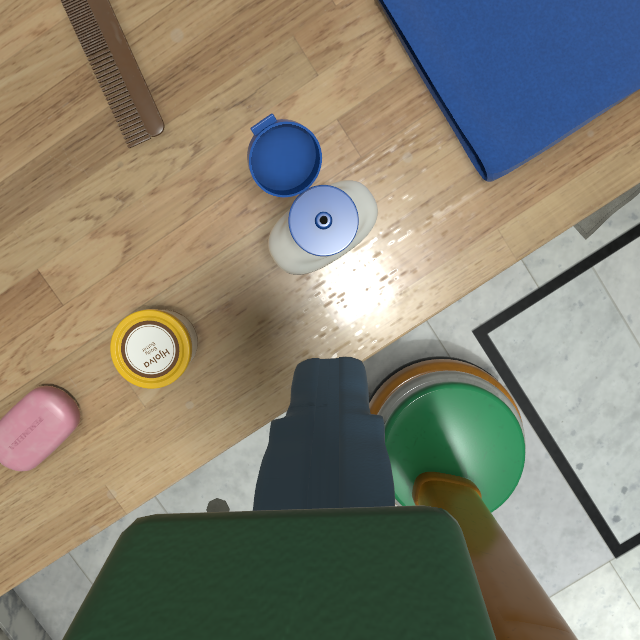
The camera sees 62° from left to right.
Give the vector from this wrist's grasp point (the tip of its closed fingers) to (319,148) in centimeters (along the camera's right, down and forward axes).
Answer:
(-0.4, -11.2, 11.6)

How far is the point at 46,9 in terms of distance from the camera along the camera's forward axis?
0.479 m

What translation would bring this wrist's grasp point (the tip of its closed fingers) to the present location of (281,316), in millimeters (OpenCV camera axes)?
(-41, -23, 342)

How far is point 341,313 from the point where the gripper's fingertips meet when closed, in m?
0.343

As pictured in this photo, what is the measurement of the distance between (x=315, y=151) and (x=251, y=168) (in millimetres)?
39

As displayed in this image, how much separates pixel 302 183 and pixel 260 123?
4.2 cm

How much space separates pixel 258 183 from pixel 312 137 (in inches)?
1.49

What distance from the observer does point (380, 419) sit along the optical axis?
12.6 cm

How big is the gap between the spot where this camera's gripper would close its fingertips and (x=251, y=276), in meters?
0.350

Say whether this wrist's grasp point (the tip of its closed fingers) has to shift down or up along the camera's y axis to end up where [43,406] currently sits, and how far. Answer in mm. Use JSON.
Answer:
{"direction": "down", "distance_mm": 60}

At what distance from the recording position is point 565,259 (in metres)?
1.409

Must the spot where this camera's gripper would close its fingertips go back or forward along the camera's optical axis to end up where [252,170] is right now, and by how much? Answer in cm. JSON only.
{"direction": "forward", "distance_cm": 11.2}

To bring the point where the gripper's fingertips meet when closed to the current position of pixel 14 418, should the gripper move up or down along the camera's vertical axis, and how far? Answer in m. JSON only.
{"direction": "down", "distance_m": 0.072}

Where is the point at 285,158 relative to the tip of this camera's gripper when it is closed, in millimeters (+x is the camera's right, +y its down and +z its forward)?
(-22, -108, 122)

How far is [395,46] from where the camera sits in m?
0.483

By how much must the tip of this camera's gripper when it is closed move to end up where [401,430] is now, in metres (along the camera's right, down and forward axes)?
(0.190, 0.243, 1.086)

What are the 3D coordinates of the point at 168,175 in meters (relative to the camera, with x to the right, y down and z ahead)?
(-0.142, -0.136, 0.495)

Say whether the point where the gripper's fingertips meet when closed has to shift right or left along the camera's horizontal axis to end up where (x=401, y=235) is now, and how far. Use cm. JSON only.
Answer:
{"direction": "right", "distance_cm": 7.4}

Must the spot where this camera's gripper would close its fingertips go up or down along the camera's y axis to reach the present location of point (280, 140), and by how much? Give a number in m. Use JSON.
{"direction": "up", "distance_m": 0.116}

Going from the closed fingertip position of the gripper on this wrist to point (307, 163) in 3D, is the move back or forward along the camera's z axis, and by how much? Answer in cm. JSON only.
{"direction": "forward", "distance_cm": 12.7}
